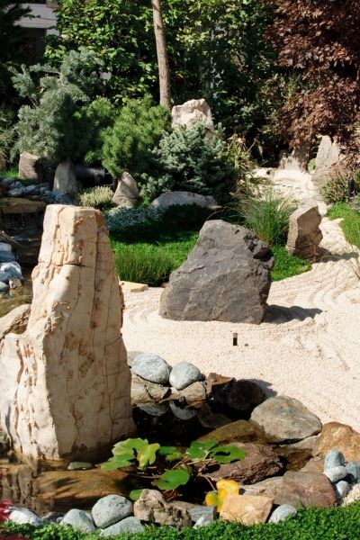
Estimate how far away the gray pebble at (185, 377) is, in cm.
841.4
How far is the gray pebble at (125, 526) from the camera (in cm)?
567.6
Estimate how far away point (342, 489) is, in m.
6.145
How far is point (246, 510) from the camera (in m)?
5.727
